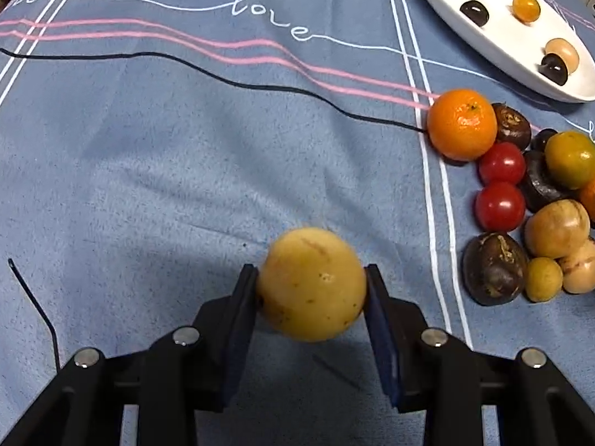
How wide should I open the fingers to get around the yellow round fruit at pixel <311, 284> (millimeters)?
Roughly 36 millimeters.

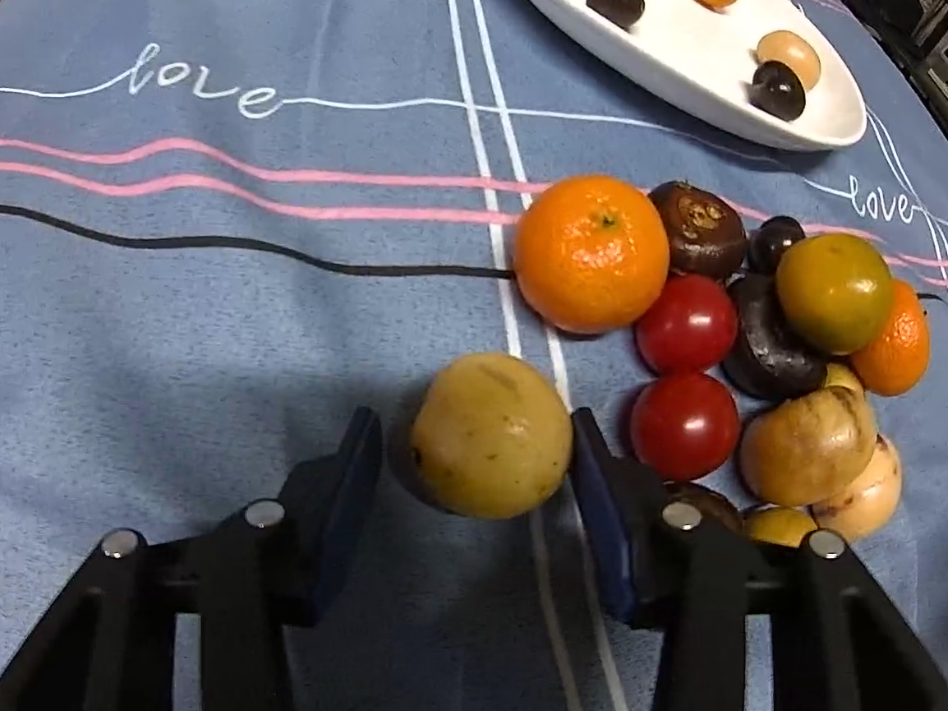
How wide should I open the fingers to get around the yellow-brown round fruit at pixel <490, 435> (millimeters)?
Roughly 36 millimeters.

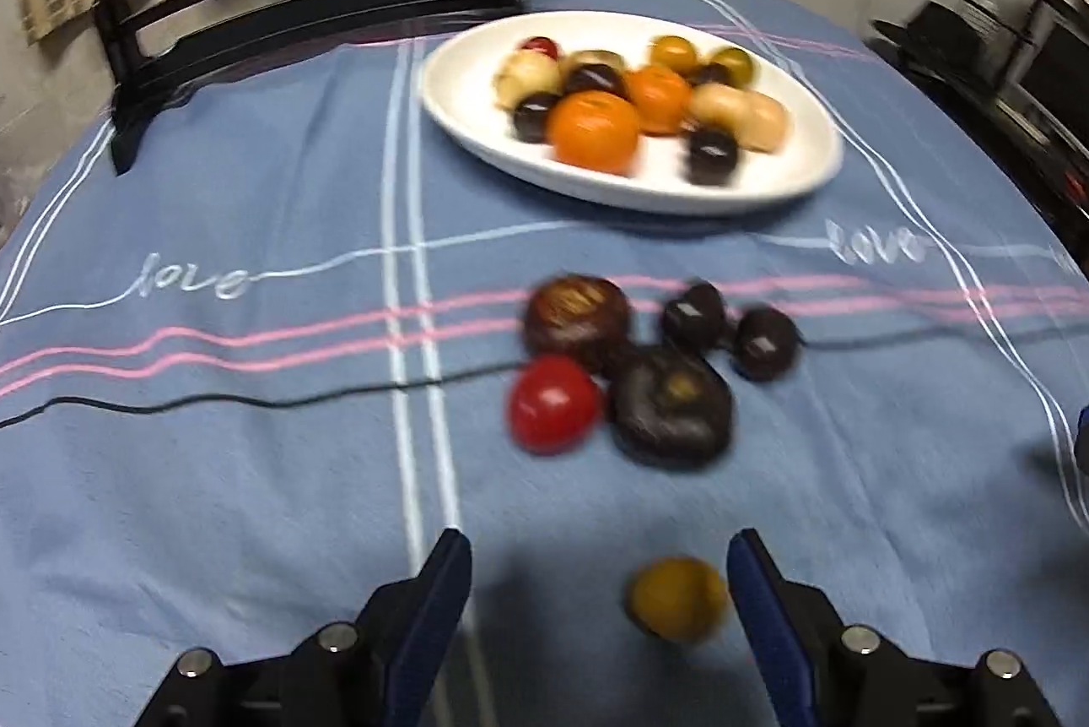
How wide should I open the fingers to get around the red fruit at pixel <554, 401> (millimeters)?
Roughly 32 millimeters.

